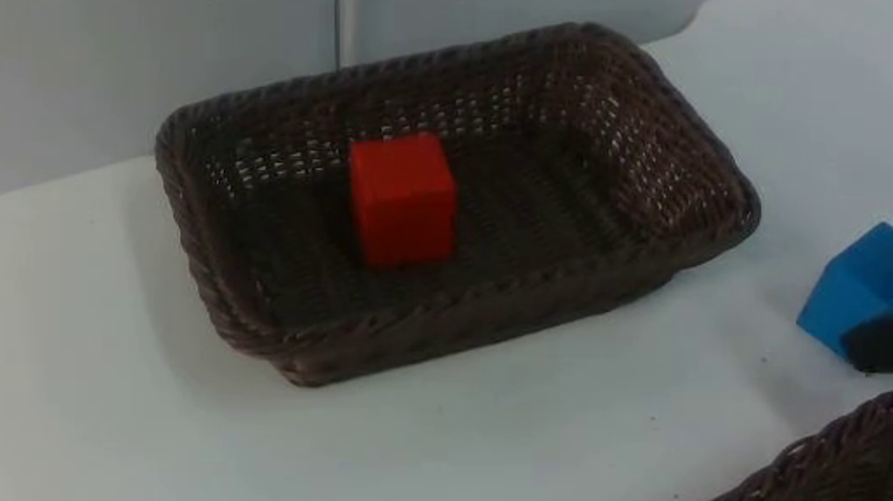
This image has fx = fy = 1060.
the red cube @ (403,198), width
approx. 0.056 m
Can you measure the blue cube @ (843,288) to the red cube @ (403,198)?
approx. 0.233 m
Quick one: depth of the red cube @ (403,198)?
approx. 0.561 m
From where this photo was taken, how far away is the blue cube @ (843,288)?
approx. 0.558 m
